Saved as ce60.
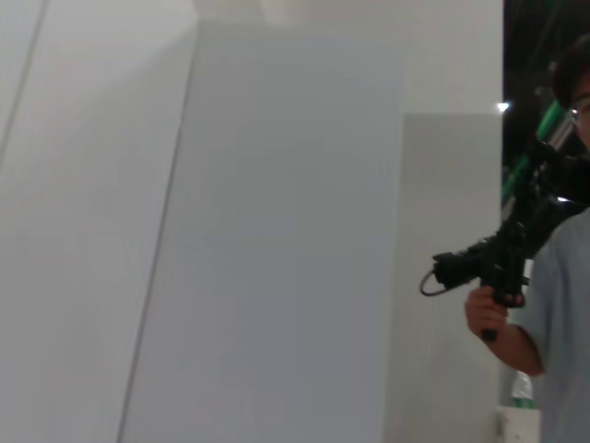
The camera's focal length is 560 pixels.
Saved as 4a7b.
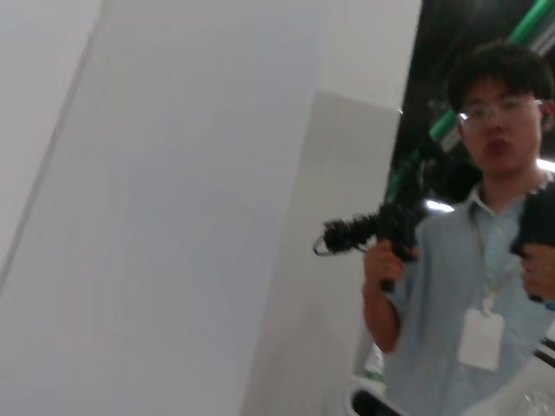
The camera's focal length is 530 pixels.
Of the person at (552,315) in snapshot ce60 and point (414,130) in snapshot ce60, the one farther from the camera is point (414,130) in snapshot ce60.
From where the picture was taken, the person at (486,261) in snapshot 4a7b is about 91 cm away.
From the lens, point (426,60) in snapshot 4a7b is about 409 cm away.
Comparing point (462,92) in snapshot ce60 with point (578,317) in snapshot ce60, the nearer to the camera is point (578,317) in snapshot ce60.
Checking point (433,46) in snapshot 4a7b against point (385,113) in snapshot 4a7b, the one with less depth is point (385,113) in snapshot 4a7b.
